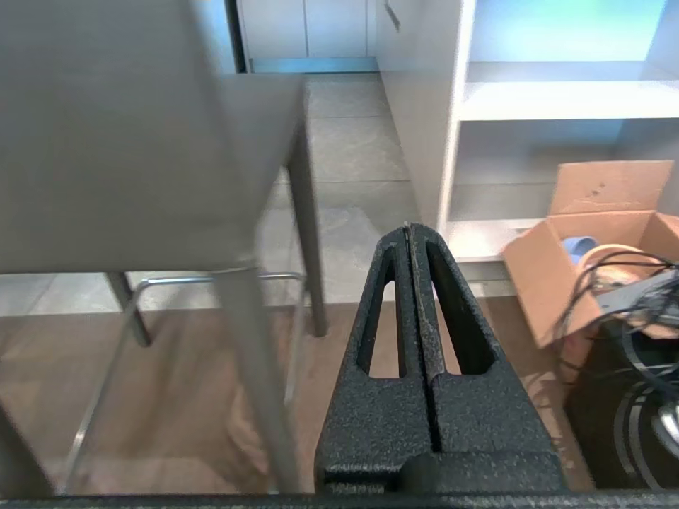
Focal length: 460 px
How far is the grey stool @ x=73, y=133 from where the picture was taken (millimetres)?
around 314 mm
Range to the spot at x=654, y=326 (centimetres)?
around 63 cm
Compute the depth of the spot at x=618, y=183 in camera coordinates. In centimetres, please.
around 92 cm
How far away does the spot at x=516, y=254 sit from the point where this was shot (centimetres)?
around 98 cm
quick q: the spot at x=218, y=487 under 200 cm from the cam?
yep
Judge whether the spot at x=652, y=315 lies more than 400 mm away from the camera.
yep
